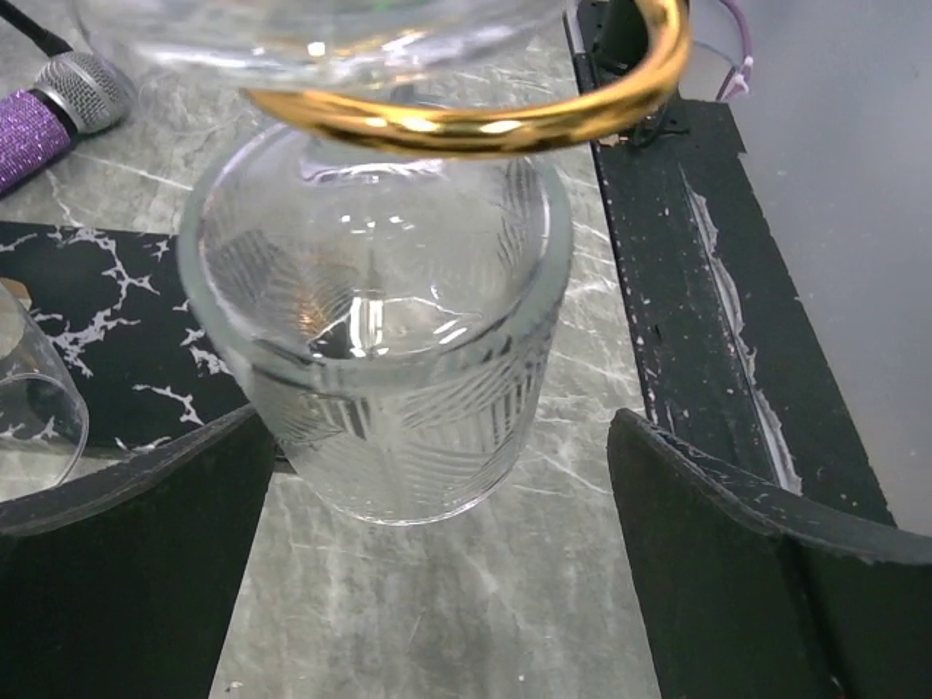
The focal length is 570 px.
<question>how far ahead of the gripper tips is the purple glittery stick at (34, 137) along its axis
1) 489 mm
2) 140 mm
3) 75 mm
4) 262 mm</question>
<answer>4</answer>
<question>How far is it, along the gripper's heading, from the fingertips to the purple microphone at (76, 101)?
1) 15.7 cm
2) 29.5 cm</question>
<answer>2</answer>
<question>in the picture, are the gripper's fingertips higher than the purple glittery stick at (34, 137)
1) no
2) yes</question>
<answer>1</answer>
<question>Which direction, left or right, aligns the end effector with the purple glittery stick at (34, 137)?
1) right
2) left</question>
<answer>2</answer>
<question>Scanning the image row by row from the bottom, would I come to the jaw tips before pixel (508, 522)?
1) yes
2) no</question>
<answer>2</answer>
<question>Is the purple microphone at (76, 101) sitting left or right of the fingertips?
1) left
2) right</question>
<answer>1</answer>
